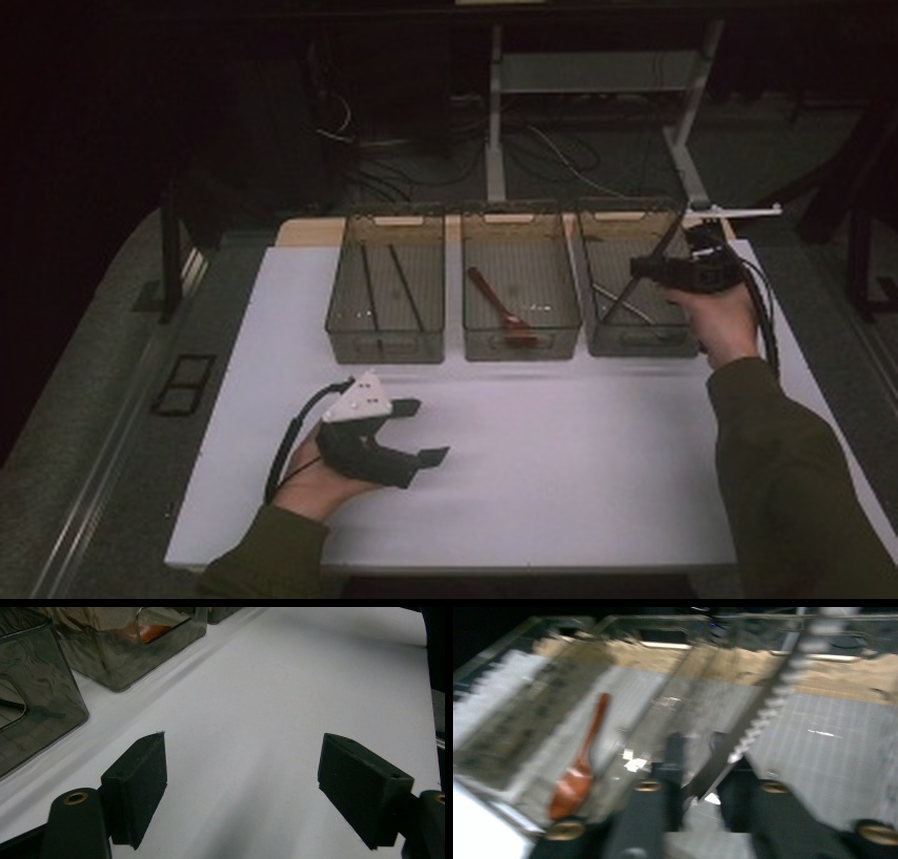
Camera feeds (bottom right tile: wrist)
Which is the more faraway one, point (861, 706) or point (762, 666)? Tell me briefly.

Point (762, 666) is further.

Point (855, 660) is how far from the camera? Tell me briefly.

It's about 8.5 inches away.

So which is further, point (876, 670) or point (502, 764)? Tell me briefly.

Farther: point (502, 764)

For this image, determine the depth of point (547, 699). Tell me briefly.

Point (547, 699) sits about 11.5 inches away.

From this vantage point, how far off is point (625, 621)? Tell me briefly.

About 12.2 inches.

how far between point (855, 660) and point (876, 670)
Tell me briefly.

roughly 0.8 inches

